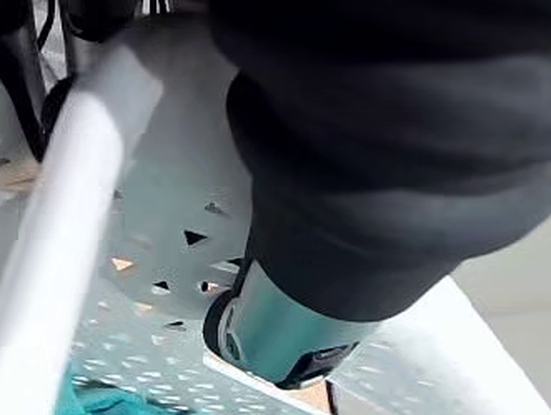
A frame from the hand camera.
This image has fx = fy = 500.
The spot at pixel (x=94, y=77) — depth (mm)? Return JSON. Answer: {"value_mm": 71}
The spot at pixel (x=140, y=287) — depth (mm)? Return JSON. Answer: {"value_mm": 111}
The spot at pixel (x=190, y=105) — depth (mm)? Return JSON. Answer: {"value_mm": 72}
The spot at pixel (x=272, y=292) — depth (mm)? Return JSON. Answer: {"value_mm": 78}
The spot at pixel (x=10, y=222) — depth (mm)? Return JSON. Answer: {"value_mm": 76}
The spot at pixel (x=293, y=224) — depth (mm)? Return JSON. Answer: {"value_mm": 64}
